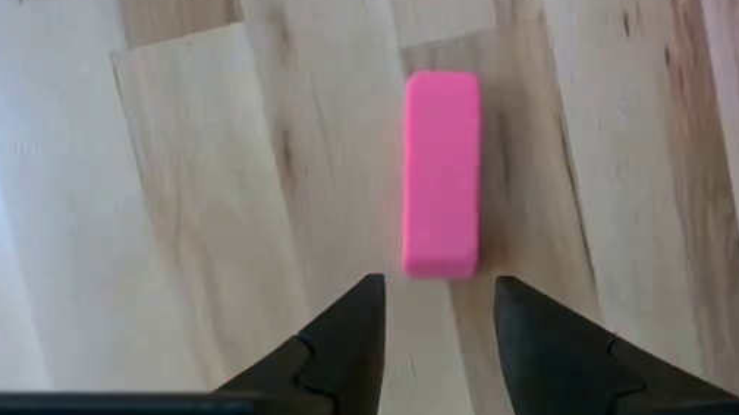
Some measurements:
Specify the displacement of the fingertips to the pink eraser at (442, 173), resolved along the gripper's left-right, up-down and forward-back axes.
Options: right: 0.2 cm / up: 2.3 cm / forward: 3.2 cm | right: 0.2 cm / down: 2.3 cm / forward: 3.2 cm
right: 0.2 cm / up: 2.3 cm / forward: 3.2 cm
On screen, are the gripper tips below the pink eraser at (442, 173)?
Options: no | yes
yes
